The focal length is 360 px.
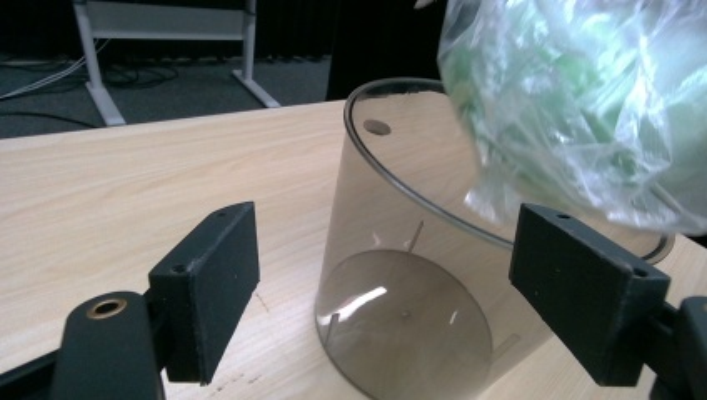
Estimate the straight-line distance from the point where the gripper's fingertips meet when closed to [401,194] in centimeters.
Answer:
2.7

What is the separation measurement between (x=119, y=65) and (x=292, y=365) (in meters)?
2.300

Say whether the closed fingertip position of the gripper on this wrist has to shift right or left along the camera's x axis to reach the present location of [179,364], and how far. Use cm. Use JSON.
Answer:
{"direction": "left", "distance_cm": 4.3}

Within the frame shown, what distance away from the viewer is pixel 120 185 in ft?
1.068

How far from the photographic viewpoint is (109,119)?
1521 mm

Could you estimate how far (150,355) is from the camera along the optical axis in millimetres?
50

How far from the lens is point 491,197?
0.197 m

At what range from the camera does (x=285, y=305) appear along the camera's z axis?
0.880 ft

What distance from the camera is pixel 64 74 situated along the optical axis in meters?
1.763

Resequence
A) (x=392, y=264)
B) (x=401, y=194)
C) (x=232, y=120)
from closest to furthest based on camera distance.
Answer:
(x=401, y=194)
(x=392, y=264)
(x=232, y=120)

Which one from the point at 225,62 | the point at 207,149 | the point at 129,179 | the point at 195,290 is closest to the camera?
the point at 195,290

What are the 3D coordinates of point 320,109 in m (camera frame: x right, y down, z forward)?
(-0.049, -0.136, 0.541)

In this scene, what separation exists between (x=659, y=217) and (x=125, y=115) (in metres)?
1.906

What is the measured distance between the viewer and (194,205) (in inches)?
12.88

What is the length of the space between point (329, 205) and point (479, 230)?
0.835 feet

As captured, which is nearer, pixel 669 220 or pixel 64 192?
pixel 669 220

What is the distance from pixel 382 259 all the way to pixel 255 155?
0.942 ft

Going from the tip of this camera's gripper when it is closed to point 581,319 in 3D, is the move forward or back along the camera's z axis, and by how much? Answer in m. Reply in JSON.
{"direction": "back", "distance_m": 0.039}

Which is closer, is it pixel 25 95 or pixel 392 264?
pixel 392 264

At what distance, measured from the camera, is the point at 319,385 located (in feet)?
0.751

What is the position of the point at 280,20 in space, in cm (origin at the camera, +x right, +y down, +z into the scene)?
(-48.8, -120.5, 241.9)

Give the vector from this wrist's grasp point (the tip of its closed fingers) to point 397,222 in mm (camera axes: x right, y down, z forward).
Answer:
(8, 2, 33)

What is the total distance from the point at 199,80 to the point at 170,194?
1966 mm

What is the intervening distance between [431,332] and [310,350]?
107 mm

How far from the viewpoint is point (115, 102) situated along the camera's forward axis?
1.680 meters

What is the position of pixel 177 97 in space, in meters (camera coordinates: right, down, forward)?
(-0.901, -0.527, 1.844)

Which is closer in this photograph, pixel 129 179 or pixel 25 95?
pixel 129 179
